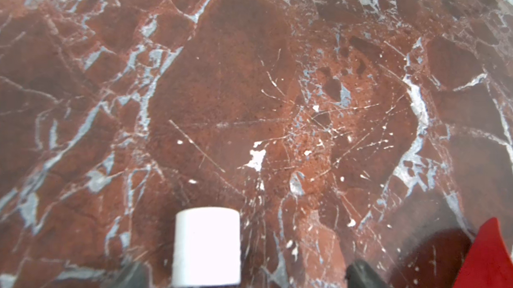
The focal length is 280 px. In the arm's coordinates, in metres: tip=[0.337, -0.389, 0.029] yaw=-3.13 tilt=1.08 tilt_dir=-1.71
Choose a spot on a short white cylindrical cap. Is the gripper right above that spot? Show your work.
Short white cylindrical cap: pixel (205, 248)
Going straight down, the gripper lands at: (243, 276)
Gap right in the picture ≈ -0.015 m
Gap up in the picture ≈ 0.006 m
Picture right, in the arm's axes = (cos(yaw), sin(yaw)) = (cos(-3.13), sin(-3.13)) = (-1.000, -0.012)
Picture up, in the arm's axes = (-sin(yaw), cos(yaw)) = (0.012, -1.000)
Move = gap right · picture right + gap up · picture up = -0.015 · (-1.000, -0.012) + 0.006 · (0.012, -1.000) = (0.015, -0.006) m
Target = tip + move = (0.337, -0.389) + (0.015, -0.006) = (0.352, -0.395) m
Length of the move = √(0.015² + (-0.006)²) = 0.016 m
Lined up (within 0.02 m)? 0.016 < 0.02, so yes
